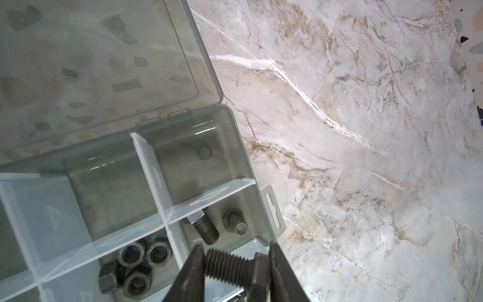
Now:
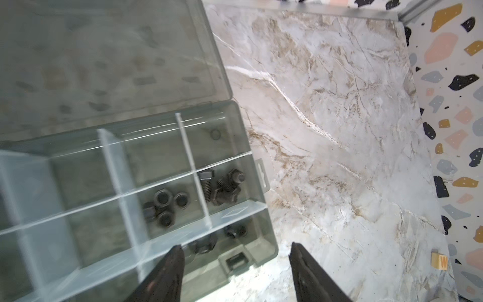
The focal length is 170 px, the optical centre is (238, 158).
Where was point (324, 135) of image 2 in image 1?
[352, 138]
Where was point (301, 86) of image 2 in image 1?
[318, 74]
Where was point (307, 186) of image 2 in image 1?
[334, 209]
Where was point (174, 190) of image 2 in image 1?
[148, 239]
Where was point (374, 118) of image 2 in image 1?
[416, 108]
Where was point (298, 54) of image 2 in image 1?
[312, 32]
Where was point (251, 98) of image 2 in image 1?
[252, 97]
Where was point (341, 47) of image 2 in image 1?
[368, 18]
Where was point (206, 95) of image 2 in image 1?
[189, 98]
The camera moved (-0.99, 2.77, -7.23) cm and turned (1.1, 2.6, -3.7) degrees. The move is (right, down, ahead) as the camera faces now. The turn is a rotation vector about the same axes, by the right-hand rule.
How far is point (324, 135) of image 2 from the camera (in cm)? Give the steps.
Match in image 1: (352, 138)
Lens distortion: small
With the camera's turn undone = (352, 138) rotated by (-1.1, -2.6, 3.7) degrees = (342, 149)
Parallax in x = 342 - 324 = 18 px
Pixels from centre = 342 - 238 = 104 px
Depth = (focal length · move right - pixels from centre · move ahead) / parallax = (170 · (-0.99) - 104 · (-7.23)) / 18 = (-168.3 - (-751.92)) / 18 = 583.62 / 18 = 32.4 cm
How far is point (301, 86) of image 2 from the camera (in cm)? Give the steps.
Match in image 1: (318, 74)
Lens distortion: small
With the camera's turn undone = (318, 74) rotated by (-1.1, -2.6, 3.7) degrees = (313, 85)
Parallax in x = 313 - 301 = 12 px
Pixels from centre = 313 - 238 = 75 px
Depth = (focal length · move right - pixels from centre · move ahead) / parallax = (170 · (-0.99) - 75 · (-7.23)) / 12 = (-168.3 - (-542.25)) / 12 = 373.95 / 12 = 31.2 cm
